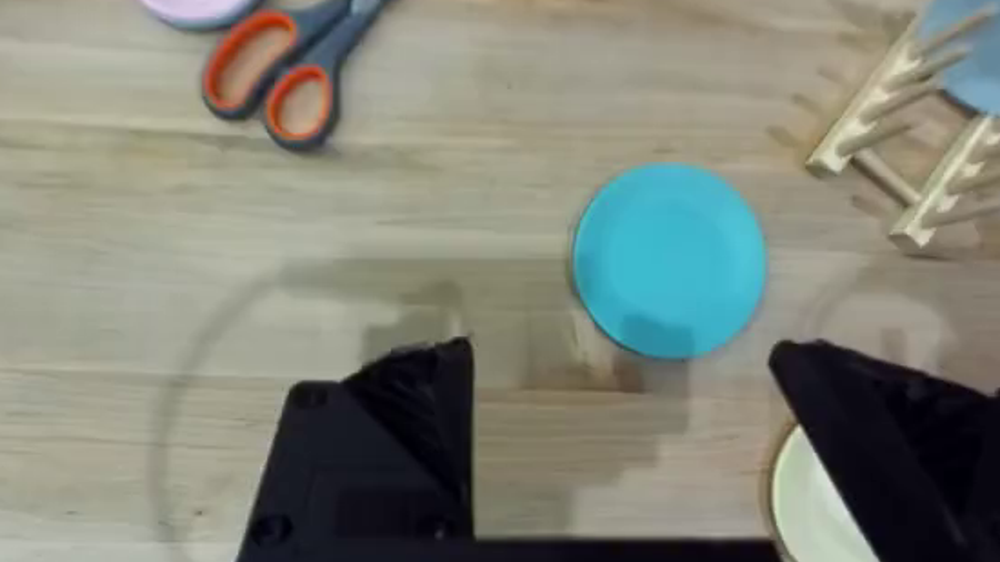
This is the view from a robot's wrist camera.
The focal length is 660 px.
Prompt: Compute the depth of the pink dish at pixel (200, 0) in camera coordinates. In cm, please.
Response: 37.0 cm

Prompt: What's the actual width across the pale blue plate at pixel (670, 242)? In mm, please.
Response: 114 mm

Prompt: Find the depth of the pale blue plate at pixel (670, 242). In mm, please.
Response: 390 mm

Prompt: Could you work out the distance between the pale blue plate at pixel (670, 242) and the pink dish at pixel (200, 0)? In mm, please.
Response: 300 mm

